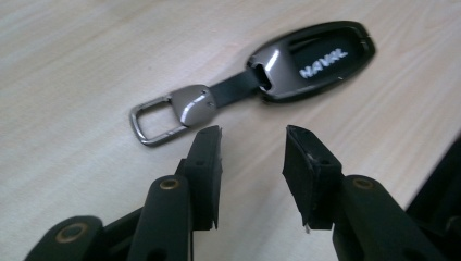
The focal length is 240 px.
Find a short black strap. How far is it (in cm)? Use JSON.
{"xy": [237, 87], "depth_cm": 12.5}
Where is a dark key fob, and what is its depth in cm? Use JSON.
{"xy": [306, 61], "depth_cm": 13.4}
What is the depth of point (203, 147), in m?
0.083
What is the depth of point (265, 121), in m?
0.136
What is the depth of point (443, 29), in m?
0.189
